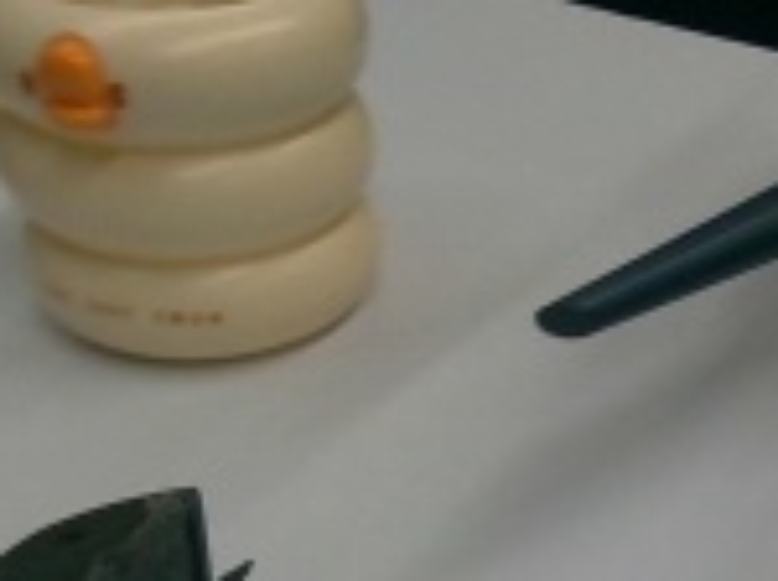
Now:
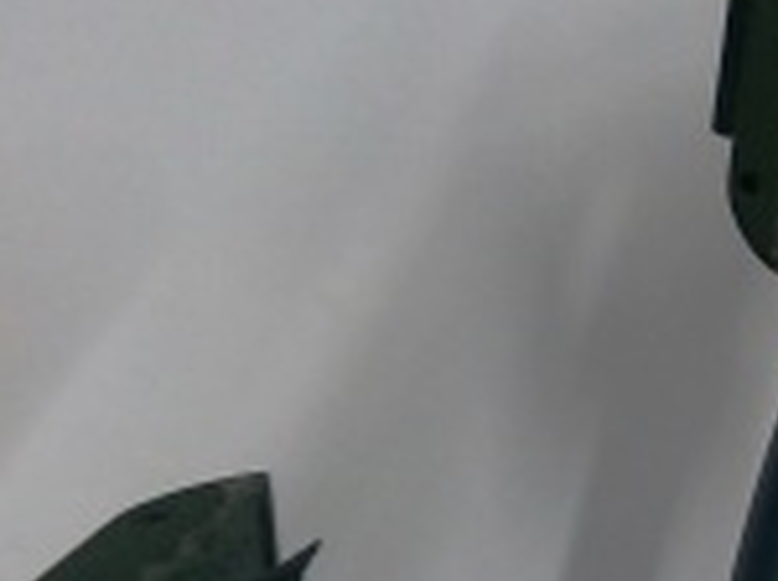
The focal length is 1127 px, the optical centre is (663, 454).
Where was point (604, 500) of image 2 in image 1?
out of view
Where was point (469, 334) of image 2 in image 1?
[761, 364]
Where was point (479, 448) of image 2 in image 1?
[754, 432]
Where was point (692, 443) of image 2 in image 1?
out of view
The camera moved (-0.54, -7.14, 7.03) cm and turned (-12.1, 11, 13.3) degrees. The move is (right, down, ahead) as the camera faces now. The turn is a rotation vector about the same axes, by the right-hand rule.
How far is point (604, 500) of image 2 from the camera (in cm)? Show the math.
Match in image 1: out of view, so can't triangulate
Depth by eye ≈ 23.6 cm
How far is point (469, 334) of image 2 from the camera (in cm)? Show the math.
Match in image 1: (761, 364)
Lens distortion: small
Corrected for the turn = (761, 364) rotated by (12.1, -11, -13.3) degrees = (492, 122)
Parallax in y = 122 - 334 = -212 px
Pixels from centre = 122 - 454 = -332 px
Depth = (focal length · move down - pixels from centre · move ahead) / parallax = (1127 · (-7.14) - (-332) · 7.03) / (-212) = (-8046.78 - (-2333.96)) / (-212) = -5712.82 / (-212) = 26.9 cm
